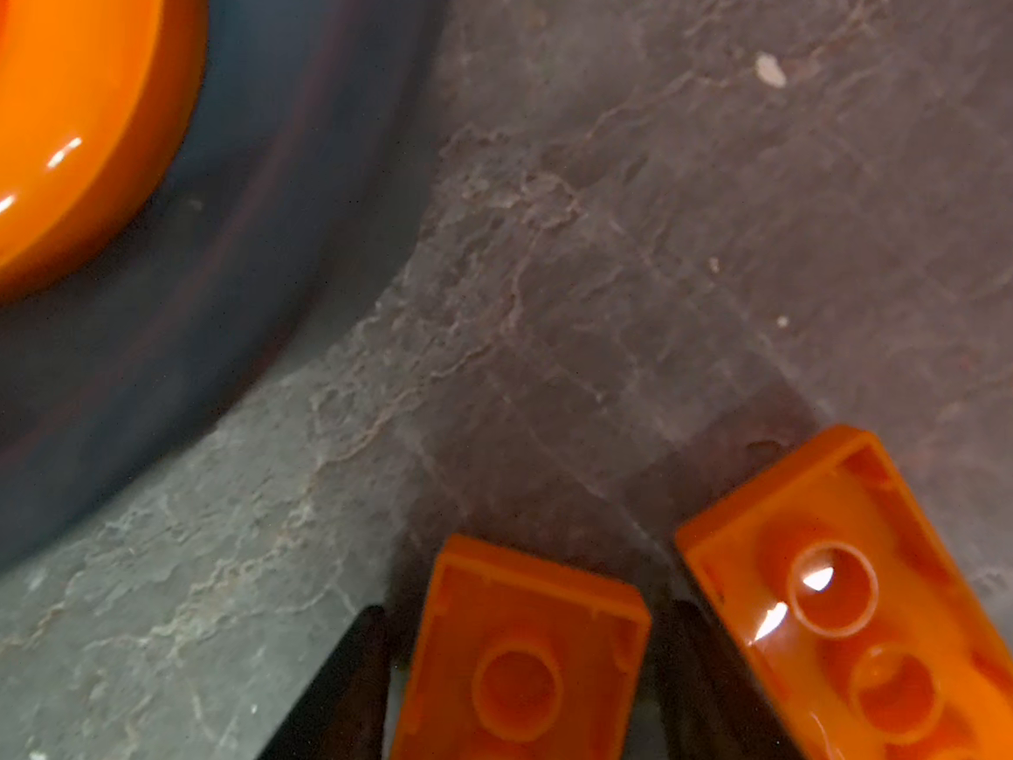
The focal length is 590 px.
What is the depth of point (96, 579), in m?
0.101
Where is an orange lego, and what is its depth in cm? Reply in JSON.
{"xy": [525, 747], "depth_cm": 8.3}
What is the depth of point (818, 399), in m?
0.097
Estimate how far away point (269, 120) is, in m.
0.099
